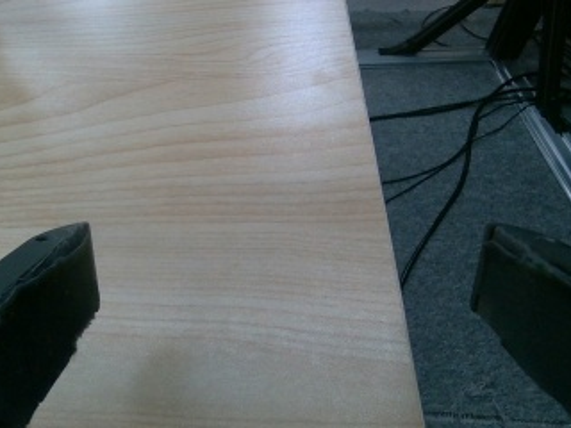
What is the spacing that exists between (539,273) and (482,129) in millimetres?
1155

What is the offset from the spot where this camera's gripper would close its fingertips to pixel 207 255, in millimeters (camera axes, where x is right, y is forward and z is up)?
(-25, 13, -5)

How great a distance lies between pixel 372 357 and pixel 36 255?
0.086m

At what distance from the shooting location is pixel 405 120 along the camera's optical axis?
111.7 cm

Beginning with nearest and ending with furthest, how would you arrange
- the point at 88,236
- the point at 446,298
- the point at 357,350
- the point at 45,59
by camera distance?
1. the point at 88,236
2. the point at 357,350
3. the point at 45,59
4. the point at 446,298

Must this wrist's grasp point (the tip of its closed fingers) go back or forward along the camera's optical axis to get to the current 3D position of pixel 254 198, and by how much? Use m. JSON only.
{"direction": "forward", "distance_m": 0.027}

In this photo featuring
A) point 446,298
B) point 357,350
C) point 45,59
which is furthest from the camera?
point 446,298

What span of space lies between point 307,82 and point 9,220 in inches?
5.34

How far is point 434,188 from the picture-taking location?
974mm

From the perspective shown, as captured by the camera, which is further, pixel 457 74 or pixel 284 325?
pixel 457 74

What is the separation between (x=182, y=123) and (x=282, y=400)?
0.116m

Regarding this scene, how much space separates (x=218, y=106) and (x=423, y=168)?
925 mm

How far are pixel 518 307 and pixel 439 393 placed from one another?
28.82 inches

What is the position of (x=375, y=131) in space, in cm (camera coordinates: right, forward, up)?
(24.6, 109.4, 22.9)

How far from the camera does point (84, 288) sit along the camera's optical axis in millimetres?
80

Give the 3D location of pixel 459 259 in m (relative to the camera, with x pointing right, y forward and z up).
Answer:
(0.370, 0.861, -0.097)

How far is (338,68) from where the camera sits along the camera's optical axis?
0.185 meters

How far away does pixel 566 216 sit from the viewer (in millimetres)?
924

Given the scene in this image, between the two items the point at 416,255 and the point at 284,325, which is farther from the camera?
the point at 416,255

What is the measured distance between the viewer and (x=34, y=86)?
7.14 inches

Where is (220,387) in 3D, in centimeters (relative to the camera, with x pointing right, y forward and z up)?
(-1.8, 10.2, -4.7)

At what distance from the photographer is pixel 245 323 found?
0.370ft

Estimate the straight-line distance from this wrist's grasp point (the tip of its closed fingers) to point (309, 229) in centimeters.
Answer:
2.2

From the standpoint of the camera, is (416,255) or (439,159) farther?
(439,159)

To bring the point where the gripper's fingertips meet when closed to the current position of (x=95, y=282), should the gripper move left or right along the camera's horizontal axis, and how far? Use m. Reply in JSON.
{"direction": "left", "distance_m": 0.043}

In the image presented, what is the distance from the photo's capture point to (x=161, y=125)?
16.3 cm

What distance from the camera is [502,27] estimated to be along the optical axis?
121.1 centimetres
